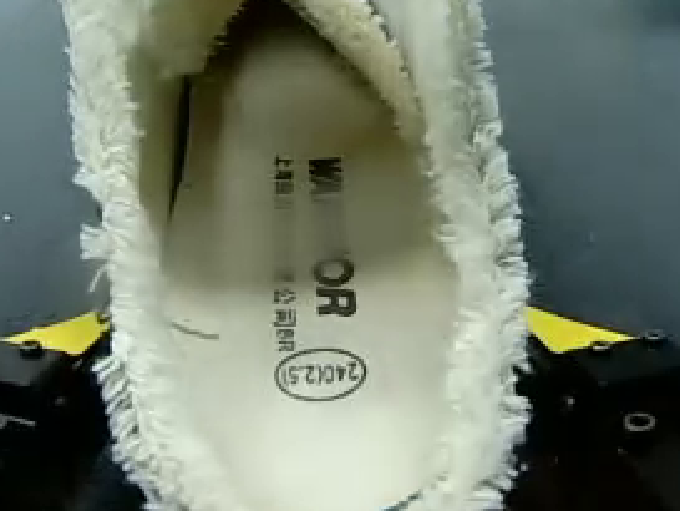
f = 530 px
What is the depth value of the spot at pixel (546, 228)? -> Approx. 6.0 in
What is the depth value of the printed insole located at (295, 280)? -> Approx. 4.4 in
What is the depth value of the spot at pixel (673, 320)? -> Approx. 5.1 in
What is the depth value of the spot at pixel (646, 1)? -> Approx. 10.2 in
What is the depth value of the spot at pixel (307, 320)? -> Approx. 4.1 in
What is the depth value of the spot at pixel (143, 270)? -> Approx. 3.1 in
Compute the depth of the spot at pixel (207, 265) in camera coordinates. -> Approx. 4.6 in
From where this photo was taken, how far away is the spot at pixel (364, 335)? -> Approx. 4.0 in
